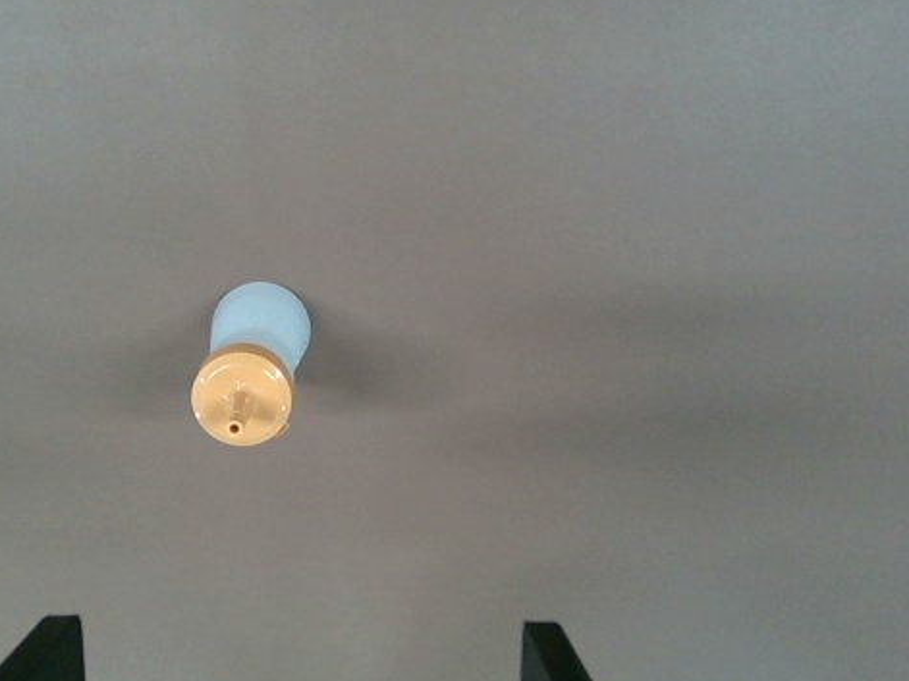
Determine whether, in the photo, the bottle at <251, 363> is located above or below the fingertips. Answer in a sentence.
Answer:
In the photo, the bottle at <251, 363> is above the fingertips.
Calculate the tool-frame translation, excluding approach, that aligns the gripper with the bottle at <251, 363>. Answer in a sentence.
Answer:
You'd move 1.7 inches left and 1.3 inches up.
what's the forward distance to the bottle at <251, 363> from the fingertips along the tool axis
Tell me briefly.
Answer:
9.2 inches ahead.
